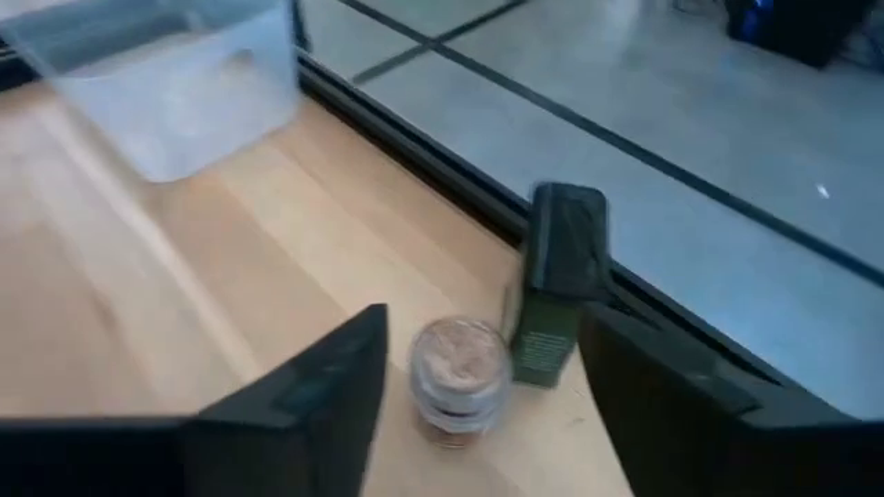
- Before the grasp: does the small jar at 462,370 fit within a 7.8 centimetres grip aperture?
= yes
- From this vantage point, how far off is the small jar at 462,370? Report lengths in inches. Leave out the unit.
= 6.4
